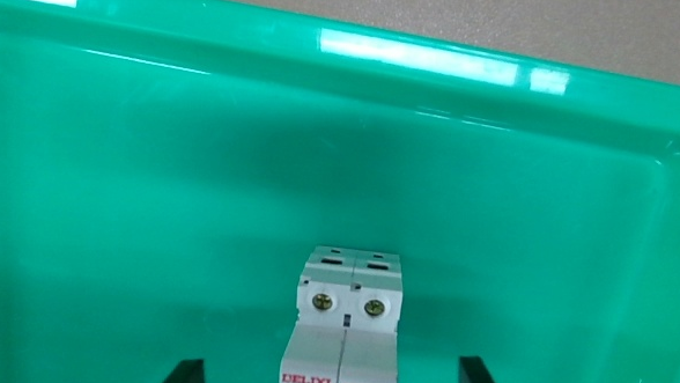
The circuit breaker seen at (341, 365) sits 1.3 inches from the gripper's fingertips.
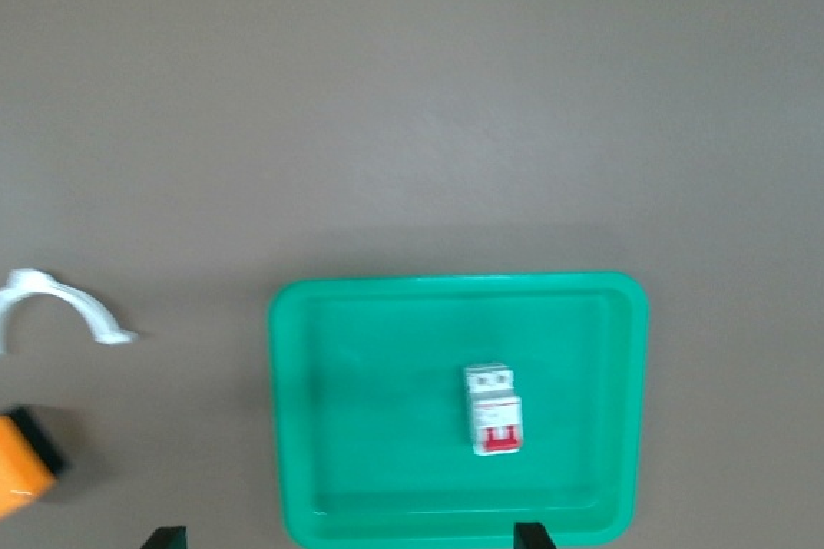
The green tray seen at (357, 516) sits 16.0 inches from the gripper's fingertips.
